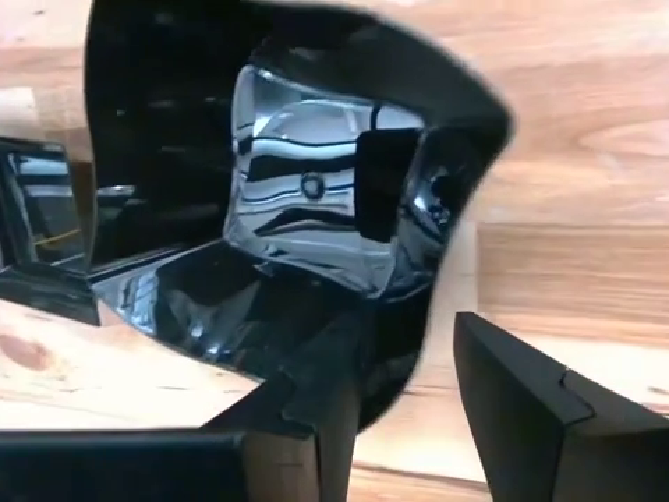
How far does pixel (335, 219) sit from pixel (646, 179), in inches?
Estimated: 2.9 inches.

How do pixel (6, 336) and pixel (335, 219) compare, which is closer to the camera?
That's pixel (335, 219).

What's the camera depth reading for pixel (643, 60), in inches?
That's 3.5 inches.

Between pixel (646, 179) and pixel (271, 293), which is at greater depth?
Pixel (271, 293).

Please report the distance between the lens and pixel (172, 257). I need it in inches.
Looks like 4.9 inches.

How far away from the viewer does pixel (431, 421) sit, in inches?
The depth is 5.6 inches.

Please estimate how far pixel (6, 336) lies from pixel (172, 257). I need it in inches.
It's about 5.8 inches.

